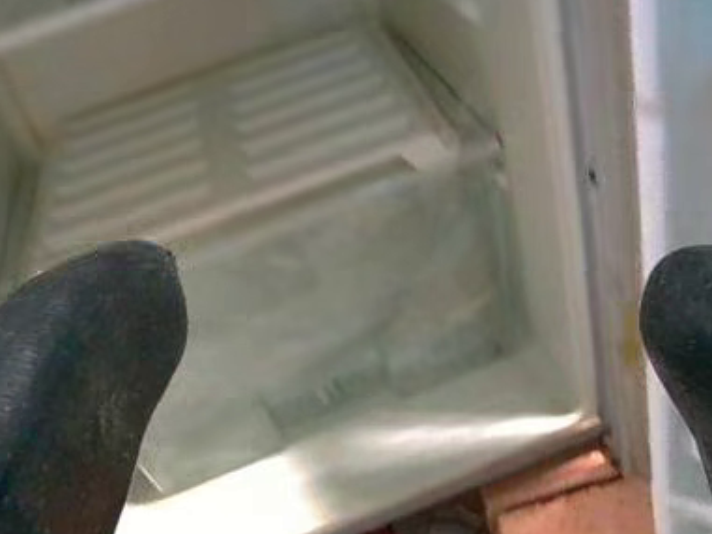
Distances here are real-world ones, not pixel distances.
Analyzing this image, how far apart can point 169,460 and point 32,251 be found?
0.700 ft

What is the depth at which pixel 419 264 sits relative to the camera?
59.6 cm

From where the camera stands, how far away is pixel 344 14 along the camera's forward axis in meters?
0.71

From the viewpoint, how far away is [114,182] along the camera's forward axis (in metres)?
0.59

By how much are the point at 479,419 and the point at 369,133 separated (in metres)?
0.26

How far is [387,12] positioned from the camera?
2.231ft

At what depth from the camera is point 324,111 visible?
0.58 m

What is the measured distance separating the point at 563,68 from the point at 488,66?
0.10 m

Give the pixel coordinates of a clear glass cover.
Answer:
(329, 299)

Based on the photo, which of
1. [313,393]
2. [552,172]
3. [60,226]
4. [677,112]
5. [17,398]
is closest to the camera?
[17,398]

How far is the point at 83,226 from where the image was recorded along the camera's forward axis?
1.809ft

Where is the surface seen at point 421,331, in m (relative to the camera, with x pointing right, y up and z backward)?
(0.056, -0.055, -0.644)

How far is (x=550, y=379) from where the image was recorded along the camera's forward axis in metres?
0.64

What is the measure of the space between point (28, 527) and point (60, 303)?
2.1 centimetres

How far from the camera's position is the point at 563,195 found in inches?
18.49

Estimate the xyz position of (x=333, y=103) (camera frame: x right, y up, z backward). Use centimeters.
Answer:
(-1.7, 12.9, -59.0)

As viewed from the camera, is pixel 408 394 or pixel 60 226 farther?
pixel 408 394
